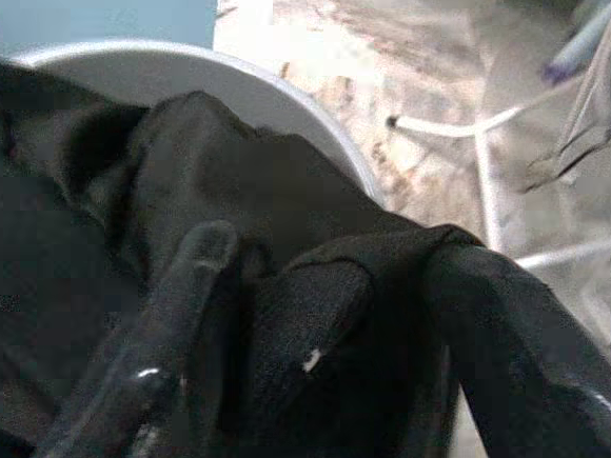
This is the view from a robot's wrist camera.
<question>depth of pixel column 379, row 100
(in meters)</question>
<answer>1.20</answer>
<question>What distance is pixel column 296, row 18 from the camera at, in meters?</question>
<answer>1.28</answer>
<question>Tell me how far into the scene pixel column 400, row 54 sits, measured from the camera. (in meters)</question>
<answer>1.32</answer>
